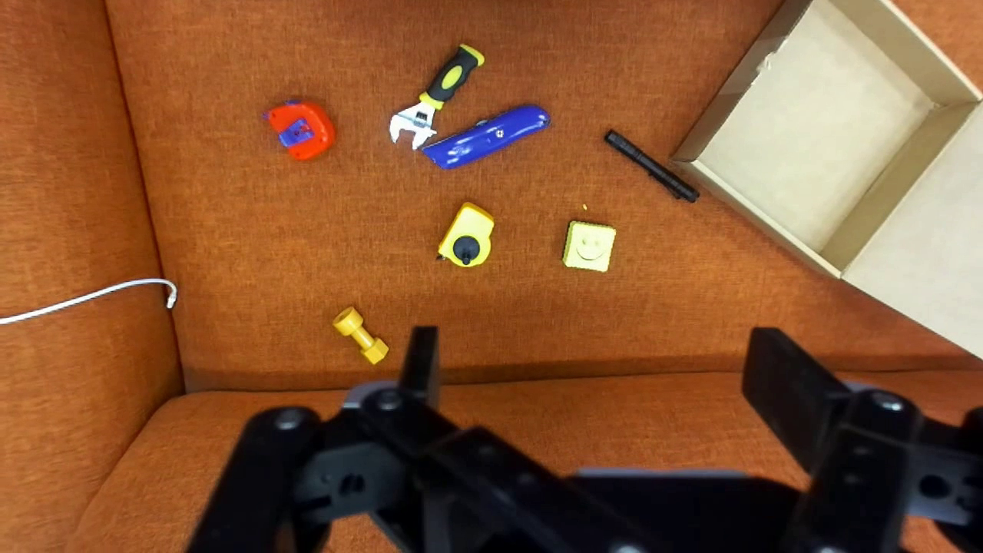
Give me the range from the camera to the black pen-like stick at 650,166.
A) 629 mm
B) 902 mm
A
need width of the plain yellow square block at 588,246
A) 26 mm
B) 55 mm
B
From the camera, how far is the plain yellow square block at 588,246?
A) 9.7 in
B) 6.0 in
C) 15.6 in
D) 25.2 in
D
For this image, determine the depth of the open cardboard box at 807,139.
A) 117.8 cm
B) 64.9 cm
B
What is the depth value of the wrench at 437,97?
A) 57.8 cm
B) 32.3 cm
A
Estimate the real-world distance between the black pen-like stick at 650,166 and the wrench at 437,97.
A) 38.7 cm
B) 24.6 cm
B
